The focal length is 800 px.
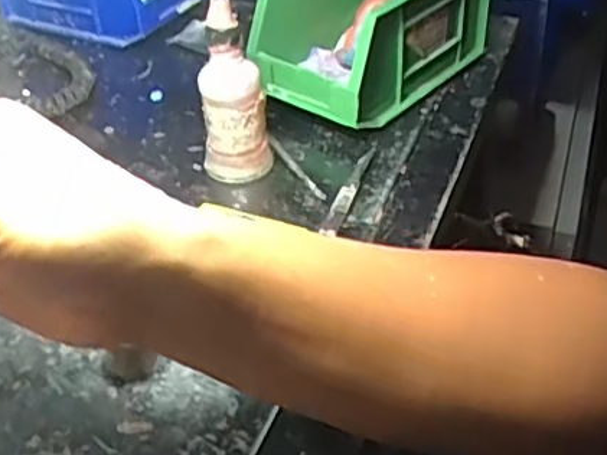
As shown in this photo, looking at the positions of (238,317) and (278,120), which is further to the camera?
(278,120)

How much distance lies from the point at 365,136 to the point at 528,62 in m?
0.256

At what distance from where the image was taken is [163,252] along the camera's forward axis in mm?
283

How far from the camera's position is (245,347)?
1.033ft

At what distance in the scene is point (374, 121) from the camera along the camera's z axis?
0.539 metres

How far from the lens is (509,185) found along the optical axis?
86.4 centimetres

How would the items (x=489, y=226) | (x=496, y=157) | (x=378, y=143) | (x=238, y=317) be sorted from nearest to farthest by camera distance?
(x=238, y=317), (x=378, y=143), (x=489, y=226), (x=496, y=157)

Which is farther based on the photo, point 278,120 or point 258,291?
point 278,120

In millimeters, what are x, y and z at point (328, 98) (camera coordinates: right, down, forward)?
(16, -86, 531)

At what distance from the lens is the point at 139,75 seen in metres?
0.622

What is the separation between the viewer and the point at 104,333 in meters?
0.304

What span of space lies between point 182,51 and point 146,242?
0.408 m

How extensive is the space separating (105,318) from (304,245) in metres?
0.081

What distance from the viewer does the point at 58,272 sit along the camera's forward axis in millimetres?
275

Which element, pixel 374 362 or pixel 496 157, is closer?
pixel 374 362

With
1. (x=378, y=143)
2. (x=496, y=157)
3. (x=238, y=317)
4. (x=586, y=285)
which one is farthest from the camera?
(x=496, y=157)

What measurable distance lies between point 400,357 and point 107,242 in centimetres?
12.7

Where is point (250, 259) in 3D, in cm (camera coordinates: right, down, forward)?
(-2.0, 1.2, 30.1)

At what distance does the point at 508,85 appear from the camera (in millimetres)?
737

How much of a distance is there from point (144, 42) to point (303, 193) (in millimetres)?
240

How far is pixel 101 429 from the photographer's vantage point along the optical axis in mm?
365

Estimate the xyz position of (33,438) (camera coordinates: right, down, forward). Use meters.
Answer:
(-0.122, 0.095, 0.363)

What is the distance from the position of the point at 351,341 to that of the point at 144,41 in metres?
0.413
